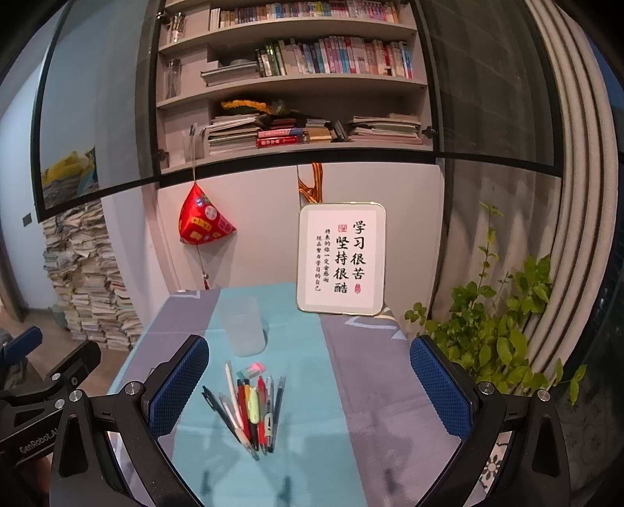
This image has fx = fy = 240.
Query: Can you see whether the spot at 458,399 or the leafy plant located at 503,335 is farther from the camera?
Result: leafy plant located at 503,335
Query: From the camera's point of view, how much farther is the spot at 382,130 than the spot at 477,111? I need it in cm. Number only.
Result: 31.9
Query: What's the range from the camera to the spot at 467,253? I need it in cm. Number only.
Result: 78.7
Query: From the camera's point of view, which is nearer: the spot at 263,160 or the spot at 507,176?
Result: spot at 507,176
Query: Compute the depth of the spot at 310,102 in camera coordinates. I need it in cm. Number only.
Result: 83.9
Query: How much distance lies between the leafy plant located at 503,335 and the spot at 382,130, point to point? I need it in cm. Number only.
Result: 81.5
